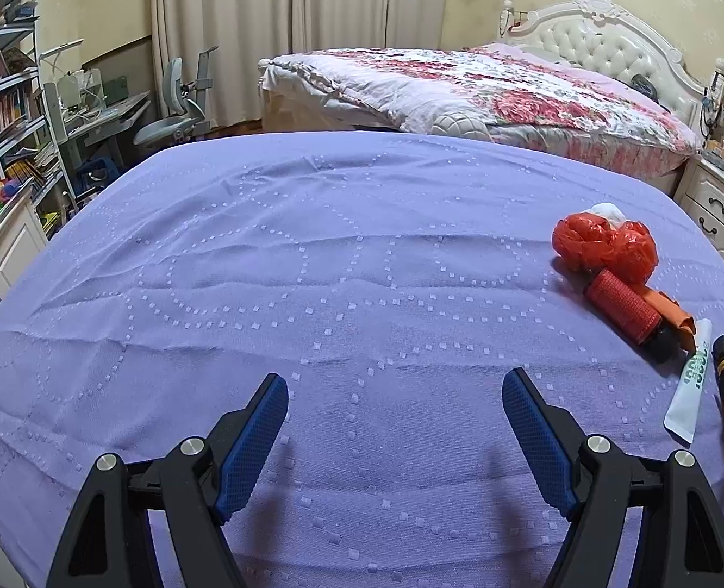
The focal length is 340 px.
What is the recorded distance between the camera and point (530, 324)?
165 millimetres

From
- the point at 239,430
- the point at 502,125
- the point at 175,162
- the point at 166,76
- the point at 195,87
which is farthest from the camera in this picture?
the point at 195,87

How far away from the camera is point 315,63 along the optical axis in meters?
0.929

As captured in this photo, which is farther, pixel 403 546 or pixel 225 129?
pixel 225 129

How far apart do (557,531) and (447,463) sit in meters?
0.058

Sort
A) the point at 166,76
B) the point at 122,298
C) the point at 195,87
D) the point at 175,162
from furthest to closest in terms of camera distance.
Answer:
the point at 195,87
the point at 166,76
the point at 175,162
the point at 122,298

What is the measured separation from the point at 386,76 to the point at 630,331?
2.344 feet

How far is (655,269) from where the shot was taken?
19.4 cm

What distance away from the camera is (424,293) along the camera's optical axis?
0.606 feet

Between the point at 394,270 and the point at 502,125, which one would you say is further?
the point at 502,125

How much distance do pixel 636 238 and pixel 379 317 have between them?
0.547 ft

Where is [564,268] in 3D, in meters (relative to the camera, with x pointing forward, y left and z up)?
(0.198, -0.138, 0.018)

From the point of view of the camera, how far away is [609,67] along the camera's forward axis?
1343 mm

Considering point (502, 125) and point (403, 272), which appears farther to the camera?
point (502, 125)

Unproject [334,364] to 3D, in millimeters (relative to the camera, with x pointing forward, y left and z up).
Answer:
(153, 13, -33)

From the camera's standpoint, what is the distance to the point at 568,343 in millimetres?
154

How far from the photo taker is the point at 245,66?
6.692 feet

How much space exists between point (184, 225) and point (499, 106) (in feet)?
1.875

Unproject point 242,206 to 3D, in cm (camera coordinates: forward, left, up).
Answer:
(25.8, 10.0, 7.1)

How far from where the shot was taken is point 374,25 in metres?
2.143

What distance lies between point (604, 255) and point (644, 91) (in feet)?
7.022

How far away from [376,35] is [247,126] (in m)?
1.350

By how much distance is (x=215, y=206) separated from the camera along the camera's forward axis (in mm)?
262
